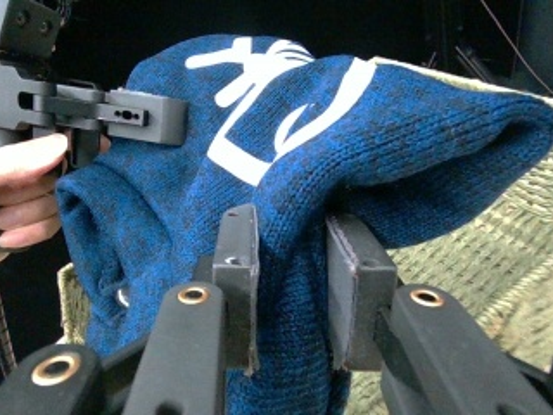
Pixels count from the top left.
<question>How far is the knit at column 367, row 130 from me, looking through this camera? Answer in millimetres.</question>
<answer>85 millimetres.</answer>
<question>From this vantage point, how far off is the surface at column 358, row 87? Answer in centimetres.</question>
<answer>11.1 centimetres.</answer>
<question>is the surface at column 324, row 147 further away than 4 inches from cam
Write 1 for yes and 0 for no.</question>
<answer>0</answer>
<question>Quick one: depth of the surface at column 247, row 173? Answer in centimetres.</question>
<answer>12.3 centimetres.</answer>
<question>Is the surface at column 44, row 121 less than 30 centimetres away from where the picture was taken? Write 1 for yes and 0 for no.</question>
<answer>1</answer>
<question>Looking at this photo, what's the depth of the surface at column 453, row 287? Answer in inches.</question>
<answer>12.6 inches.</answer>
